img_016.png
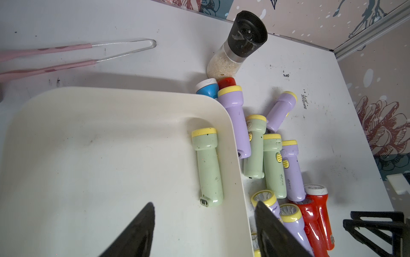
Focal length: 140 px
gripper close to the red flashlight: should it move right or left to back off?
left
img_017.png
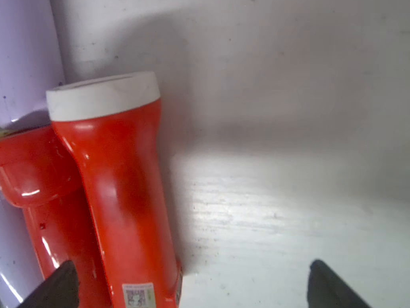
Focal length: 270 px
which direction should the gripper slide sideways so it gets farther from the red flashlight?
right
